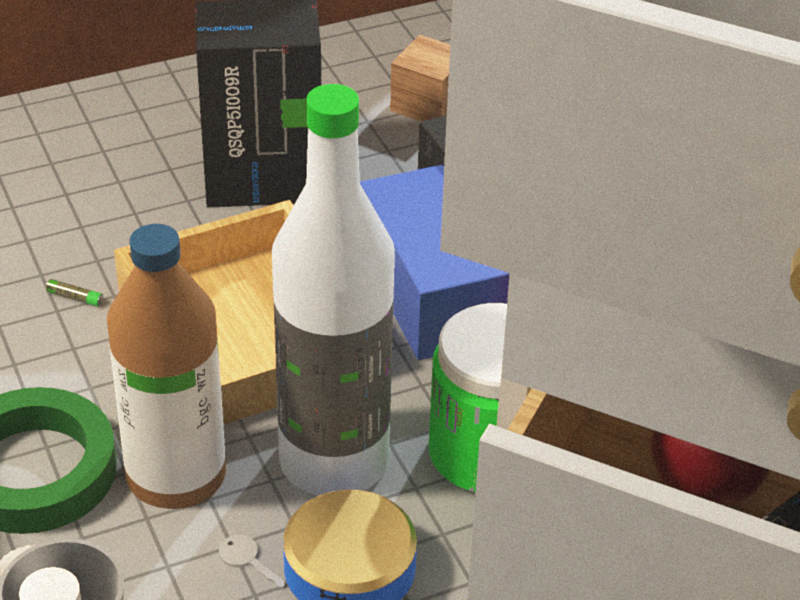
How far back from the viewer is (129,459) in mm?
1159

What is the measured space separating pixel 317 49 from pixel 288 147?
94 millimetres

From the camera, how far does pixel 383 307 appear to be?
109.1cm

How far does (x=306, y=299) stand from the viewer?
1.068 meters

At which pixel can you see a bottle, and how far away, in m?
(333,313), 1.071 m

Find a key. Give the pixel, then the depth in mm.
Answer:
(245, 556), 1141 mm

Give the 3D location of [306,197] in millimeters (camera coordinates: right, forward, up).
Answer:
(-56, 1050, 61)

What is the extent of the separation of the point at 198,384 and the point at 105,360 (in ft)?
0.625

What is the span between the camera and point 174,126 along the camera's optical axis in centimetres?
148.9

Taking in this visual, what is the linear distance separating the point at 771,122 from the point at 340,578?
0.582 meters

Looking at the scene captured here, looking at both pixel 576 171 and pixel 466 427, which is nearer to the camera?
pixel 576 171

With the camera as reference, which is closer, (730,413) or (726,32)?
(726,32)

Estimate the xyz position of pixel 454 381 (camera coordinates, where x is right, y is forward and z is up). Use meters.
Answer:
(0.035, 1.133, -0.053)

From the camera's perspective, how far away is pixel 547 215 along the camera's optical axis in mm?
646

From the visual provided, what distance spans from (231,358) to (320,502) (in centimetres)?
18.2

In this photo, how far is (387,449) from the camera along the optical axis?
1193 mm

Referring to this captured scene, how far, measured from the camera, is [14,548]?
1145mm

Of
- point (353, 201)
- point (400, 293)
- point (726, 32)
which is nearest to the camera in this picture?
point (726, 32)

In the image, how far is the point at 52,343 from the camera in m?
1.289
